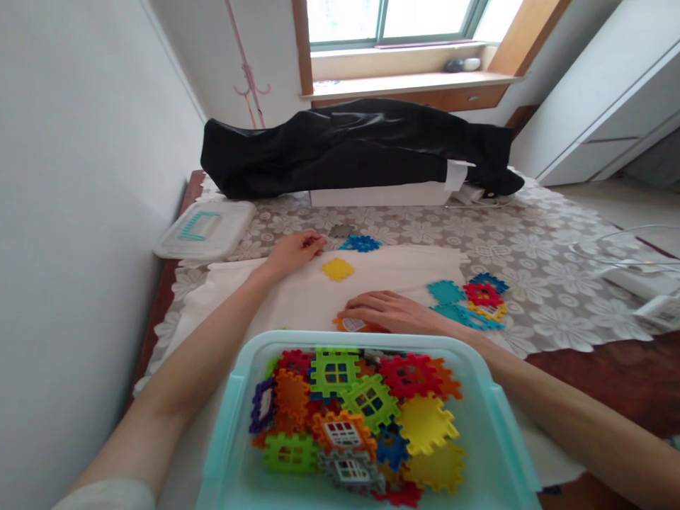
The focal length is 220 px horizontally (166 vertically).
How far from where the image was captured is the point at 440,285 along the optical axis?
0.428m

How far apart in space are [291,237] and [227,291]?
0.178 m

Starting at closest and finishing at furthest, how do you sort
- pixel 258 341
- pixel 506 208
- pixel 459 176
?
pixel 258 341 < pixel 459 176 < pixel 506 208

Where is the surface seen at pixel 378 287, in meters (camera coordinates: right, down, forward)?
(0.069, 0.080, 0.424)

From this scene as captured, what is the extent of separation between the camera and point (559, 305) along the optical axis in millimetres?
423

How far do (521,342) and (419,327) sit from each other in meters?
0.186

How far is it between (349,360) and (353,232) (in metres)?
0.339

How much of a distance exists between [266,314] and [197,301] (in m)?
0.130

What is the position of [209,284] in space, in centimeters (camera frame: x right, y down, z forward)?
(-24.2, 7.2, 39.8)

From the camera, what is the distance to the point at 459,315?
15.32 inches

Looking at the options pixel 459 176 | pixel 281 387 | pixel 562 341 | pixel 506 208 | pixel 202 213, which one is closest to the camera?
pixel 281 387

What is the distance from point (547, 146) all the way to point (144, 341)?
9.031 ft

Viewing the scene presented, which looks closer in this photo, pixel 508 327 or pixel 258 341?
pixel 258 341

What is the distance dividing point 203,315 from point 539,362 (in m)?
0.527

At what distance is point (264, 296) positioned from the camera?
14.36 inches

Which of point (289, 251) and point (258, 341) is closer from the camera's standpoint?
point (258, 341)

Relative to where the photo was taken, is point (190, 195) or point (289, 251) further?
point (190, 195)

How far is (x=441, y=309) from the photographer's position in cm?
39.8

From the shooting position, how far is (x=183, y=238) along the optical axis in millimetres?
489

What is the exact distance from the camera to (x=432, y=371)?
231 millimetres

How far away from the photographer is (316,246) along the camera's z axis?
42.6 centimetres

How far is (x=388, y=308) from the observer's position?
32.9 cm

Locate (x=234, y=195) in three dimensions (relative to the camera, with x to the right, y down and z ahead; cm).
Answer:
(-27.6, -20.8, 56.1)
